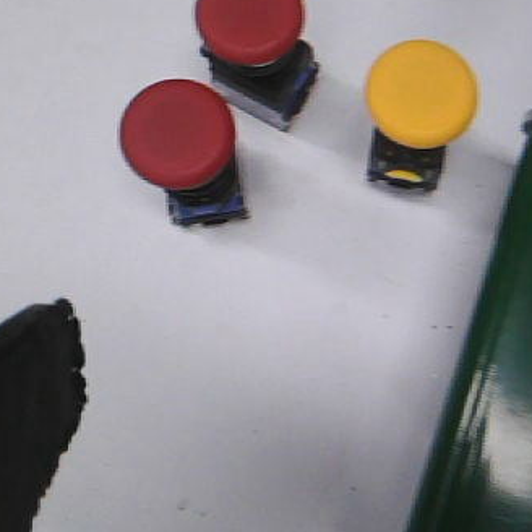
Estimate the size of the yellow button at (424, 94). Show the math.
True size ≈ 3.7 cm
Edges: (367, 94), (477, 94)
Size in the image = 477 - 367 = 110 px
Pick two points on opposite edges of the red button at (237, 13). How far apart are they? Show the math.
True size ≈ 3.6 cm
Edges: (197, 13), (302, 13)
Size in the image = 302 - 197 = 105 px
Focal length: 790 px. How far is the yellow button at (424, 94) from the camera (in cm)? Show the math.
Distance from the camera = focal length * true size / size in the image = 790 * 3.7 / 110 = 26.6 cm
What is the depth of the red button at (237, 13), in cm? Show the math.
Distance from the camera = focal length * true size / size in the image = 790 * 3.6 / 105 = 27.1 cm
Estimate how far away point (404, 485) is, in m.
0.300
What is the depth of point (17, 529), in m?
0.090
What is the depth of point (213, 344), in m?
0.316
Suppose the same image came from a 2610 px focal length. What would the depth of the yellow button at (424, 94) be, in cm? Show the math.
Distance from the camera = focal length * true size / size in the image = 2610 * 3.7 / 110 = 87.8 cm
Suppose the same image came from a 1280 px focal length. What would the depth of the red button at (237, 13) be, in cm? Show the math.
Distance from the camera = focal length * true size / size in the image = 1280 * 3.6 / 105 = 43.9 cm
